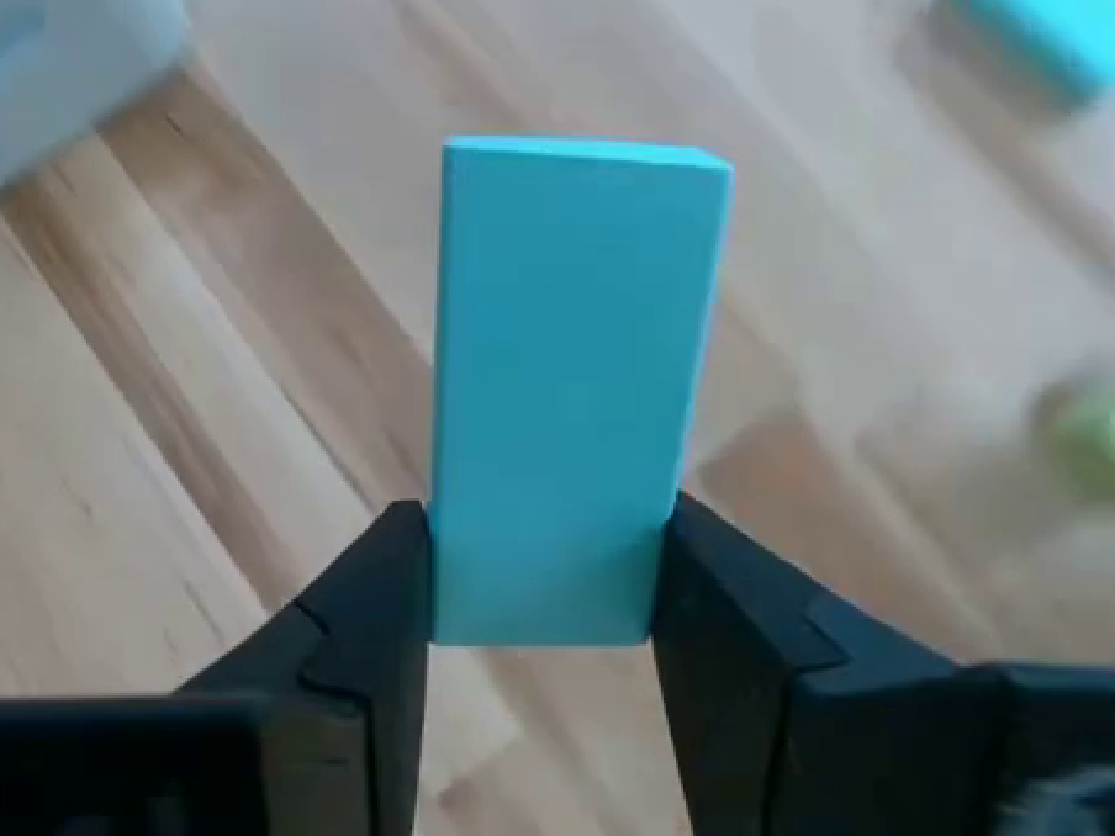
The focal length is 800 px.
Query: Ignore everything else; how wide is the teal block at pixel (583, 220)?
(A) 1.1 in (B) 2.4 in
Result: (A)
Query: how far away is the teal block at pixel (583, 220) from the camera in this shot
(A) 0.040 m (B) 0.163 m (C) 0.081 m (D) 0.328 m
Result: (C)
